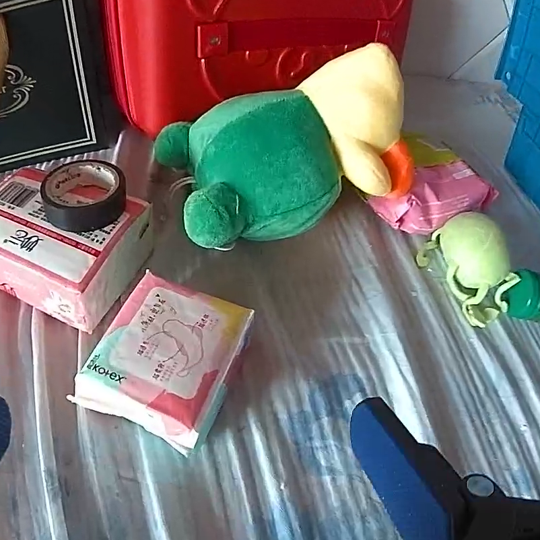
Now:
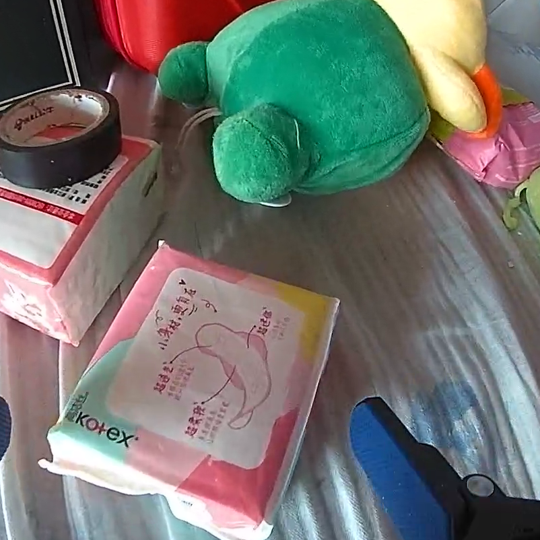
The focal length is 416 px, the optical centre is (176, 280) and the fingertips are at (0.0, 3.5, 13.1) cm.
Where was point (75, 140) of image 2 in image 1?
[97, 203]
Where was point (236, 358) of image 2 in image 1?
[184, 339]
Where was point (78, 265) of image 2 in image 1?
[96, 282]
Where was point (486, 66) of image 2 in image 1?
[399, 143]
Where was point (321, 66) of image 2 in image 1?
[257, 157]
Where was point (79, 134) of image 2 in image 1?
[99, 198]
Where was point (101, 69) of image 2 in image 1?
[112, 128]
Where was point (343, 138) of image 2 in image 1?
[269, 206]
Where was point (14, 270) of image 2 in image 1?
[55, 282]
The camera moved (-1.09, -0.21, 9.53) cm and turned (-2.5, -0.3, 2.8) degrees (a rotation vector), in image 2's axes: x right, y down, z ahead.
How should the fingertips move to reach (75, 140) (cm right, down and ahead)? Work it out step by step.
Match in image 1: (97, 203)
Lens distortion: too large to triangulate
Depth by eye ≈ 14.4 cm
Right of the camera ≈ -3.7 cm
Down from the camera ≈ -5.2 cm
Offset = (right, down, depth) - fingertips = (-3.7, -5.2, 14.4) - (0.0, 3.5, 13.1) = (-3.7, -8.7, 1.3) cm
Would the fingertips close on that exact spot? no
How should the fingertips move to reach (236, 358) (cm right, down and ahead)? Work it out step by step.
Match in image 1: (184, 339)
Lens distortion: small
Without the rotation = (184, 339) rotated by (2.5, 0.3, -2.8) degrees = (189, 320)
Shift in x = 189 - 236 = -47 px
Pixels from centre = 189 - 176 = 13 px
Depth = (focal length · move right - pixels from centre · move ahead) / shift = (416 · (-1.09) - 13 · 9.53) / (-47) = (-453.44 - 123.89) / (-47) = -577.33 / (-47) = 12.3 cm
Right of the camera = (x - centre x) · depth / focal length = (236 - 176) · 12.3 / 416 = 1.8 cm
Down from the camera = (y - centre y) · depth / focal length = (358 - 280) · 12.3 / 416 = 2.3 cm
Offset = (right, down, depth) - fingertips = (1.8, 2.3, 12.3) - (0.0, 3.5, 13.1) = (1.8, -1.2, -0.8) cm
Would the fingertips close on that exact spot? maybe
